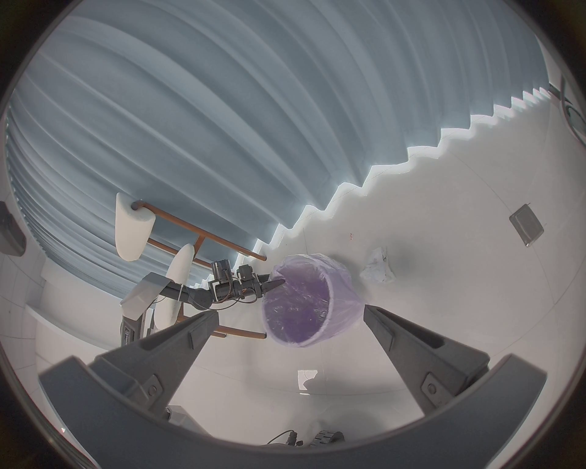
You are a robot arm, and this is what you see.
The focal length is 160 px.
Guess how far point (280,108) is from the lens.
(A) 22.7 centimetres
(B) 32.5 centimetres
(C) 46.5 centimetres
C
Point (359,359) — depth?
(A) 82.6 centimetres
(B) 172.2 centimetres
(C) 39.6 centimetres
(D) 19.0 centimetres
C
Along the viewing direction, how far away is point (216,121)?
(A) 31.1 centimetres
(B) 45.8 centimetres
B
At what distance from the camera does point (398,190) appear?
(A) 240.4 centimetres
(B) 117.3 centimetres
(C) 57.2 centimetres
C
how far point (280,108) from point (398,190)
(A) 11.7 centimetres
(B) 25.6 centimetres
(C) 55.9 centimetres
C
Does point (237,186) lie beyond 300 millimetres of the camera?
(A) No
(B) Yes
B
